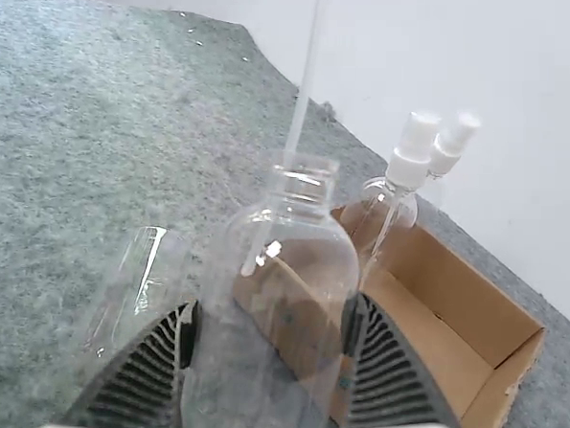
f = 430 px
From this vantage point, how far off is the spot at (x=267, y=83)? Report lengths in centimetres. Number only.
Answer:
60.4
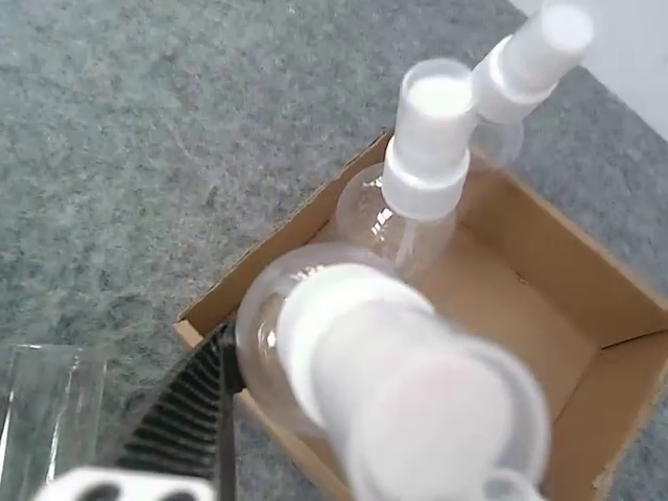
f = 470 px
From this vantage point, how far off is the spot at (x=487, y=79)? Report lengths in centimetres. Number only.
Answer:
15.1
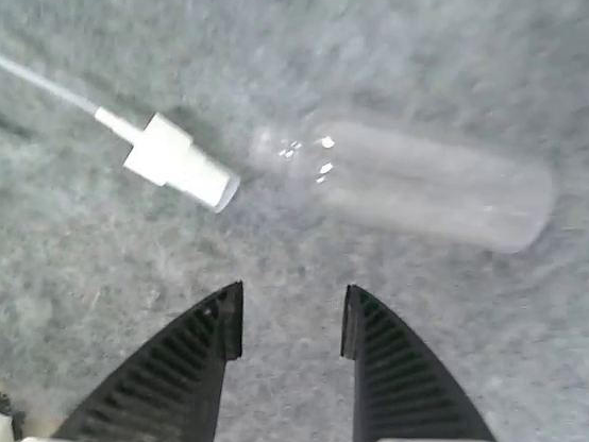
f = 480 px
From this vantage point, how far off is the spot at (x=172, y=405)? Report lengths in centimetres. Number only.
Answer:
9.0
